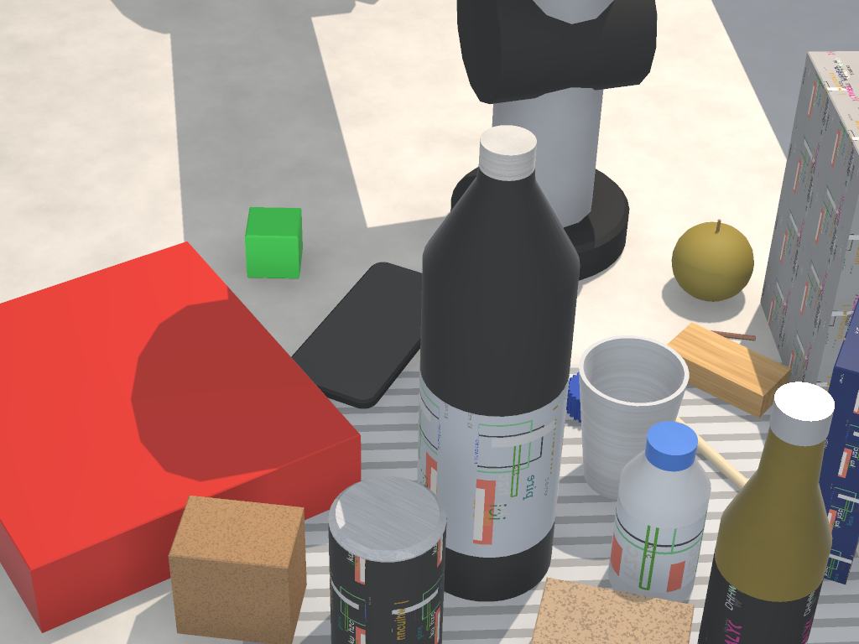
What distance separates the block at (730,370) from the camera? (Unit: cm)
about 116.2 cm
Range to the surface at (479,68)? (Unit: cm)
about 120.3 cm
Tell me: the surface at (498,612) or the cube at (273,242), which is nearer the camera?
the surface at (498,612)
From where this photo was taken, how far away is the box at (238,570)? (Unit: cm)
about 94.4 cm
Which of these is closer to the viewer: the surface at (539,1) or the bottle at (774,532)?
the bottle at (774,532)
